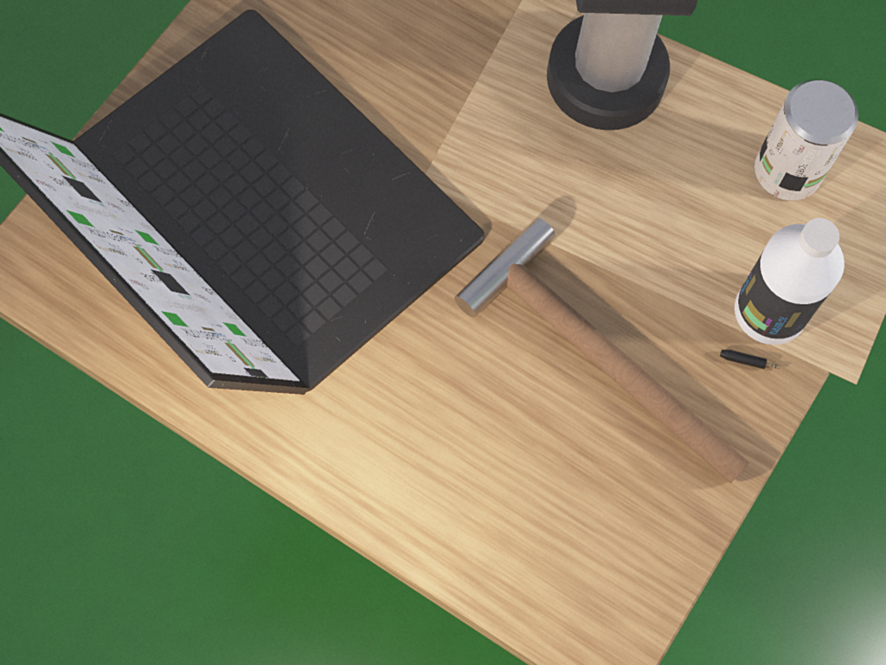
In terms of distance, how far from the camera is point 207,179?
1371 mm

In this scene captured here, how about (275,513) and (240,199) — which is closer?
(240,199)

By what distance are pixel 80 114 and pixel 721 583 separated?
125.5 centimetres

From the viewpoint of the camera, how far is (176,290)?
122.8 centimetres

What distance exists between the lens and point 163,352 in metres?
1.322

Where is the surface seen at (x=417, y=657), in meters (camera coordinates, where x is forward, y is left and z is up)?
(2.089, 0.037, -0.465)

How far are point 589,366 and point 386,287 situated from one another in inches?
7.85

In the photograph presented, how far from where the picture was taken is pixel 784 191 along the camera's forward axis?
54.34 inches

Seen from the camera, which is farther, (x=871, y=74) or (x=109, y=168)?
(x=871, y=74)

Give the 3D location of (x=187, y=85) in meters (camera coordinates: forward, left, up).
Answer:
(1.407, 0.246, 0.238)

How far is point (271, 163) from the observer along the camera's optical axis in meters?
1.379

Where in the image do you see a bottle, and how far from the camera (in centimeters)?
(790, 281), 123.2 centimeters

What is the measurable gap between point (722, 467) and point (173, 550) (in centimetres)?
108.3

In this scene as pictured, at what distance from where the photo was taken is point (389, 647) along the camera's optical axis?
209.3 cm

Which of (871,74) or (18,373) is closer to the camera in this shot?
(18,373)

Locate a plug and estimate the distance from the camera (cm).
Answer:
[747, 359], 132.9 cm

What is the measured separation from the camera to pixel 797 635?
2.120 meters

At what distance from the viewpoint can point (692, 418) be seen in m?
1.292

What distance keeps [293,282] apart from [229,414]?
134 millimetres
